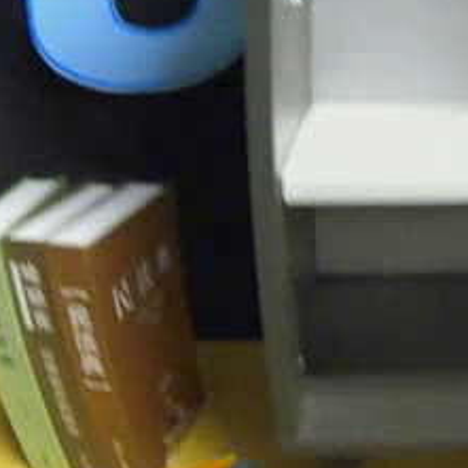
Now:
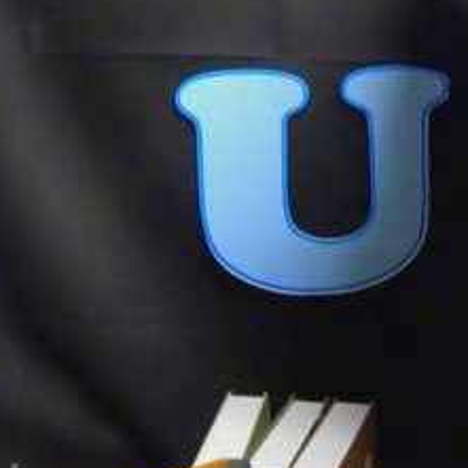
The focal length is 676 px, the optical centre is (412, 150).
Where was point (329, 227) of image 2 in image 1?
[154, 18]
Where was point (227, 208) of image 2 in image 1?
[54, 2]
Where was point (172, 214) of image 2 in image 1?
[0, 12]
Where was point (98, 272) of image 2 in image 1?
out of view
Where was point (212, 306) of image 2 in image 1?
[34, 105]
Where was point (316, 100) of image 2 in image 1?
out of view
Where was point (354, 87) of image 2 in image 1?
out of view
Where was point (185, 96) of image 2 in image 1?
out of view
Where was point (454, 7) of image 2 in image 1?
out of view
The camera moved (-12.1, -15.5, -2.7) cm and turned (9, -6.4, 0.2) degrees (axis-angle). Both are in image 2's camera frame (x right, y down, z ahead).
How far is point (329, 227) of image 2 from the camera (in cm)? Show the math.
Match in image 1: (154, 18)
Lens distortion: too large to triangulate
Depth by eye ≈ 82.3 cm
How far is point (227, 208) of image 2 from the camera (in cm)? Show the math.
Match in image 1: (54, 2)
Lens distortion: too large to triangulate
Depth by eye ≈ 80.3 cm
